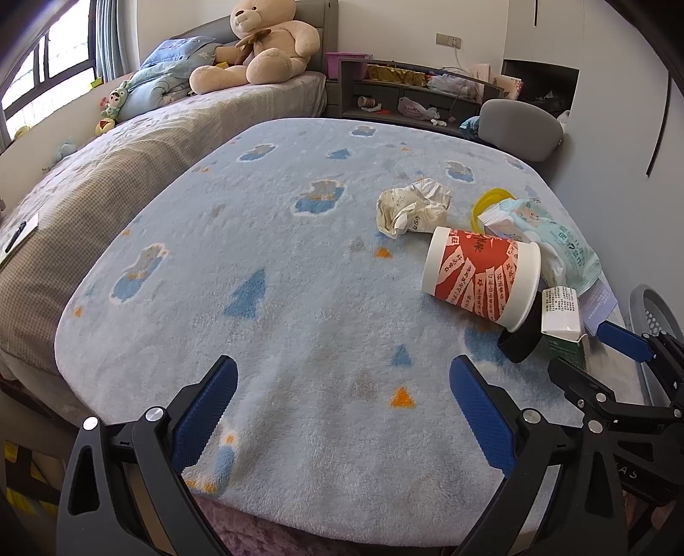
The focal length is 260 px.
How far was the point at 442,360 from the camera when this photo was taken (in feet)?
0.559

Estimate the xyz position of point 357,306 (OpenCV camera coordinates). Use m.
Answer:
(0.011, 0.011, 0.198)

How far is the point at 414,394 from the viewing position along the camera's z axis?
15.5 cm

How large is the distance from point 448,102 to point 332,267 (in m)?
1.555

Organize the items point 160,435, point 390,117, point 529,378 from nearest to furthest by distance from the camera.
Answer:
point 160,435, point 529,378, point 390,117

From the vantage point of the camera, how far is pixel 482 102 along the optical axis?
3.535 feet

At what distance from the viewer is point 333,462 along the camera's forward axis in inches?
5.02

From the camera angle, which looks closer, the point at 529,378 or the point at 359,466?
the point at 359,466

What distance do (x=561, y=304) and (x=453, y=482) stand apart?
0.132m

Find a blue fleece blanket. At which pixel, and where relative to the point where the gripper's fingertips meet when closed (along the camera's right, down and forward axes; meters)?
(278, 256), offset (-0.058, -0.067, 0.100)

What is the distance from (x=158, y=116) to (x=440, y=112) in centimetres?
139.7

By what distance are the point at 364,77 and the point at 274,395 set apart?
1764 mm

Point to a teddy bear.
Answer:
(261, 43)

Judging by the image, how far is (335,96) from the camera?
123.4 cm

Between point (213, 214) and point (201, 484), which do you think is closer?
point (201, 484)

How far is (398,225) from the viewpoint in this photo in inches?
8.78

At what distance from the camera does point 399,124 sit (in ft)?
3.646

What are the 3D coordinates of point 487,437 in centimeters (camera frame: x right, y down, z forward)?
(5.1, 5.1, 7.2)

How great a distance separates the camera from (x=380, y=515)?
10.6 cm
